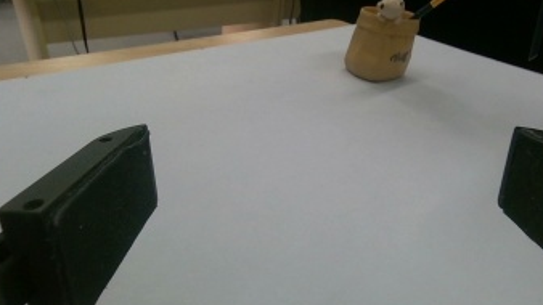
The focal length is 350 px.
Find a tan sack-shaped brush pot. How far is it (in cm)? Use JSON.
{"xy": [381, 42], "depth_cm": 41.1}
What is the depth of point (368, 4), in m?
1.366
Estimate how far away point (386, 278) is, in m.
0.192
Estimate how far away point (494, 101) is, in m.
0.421
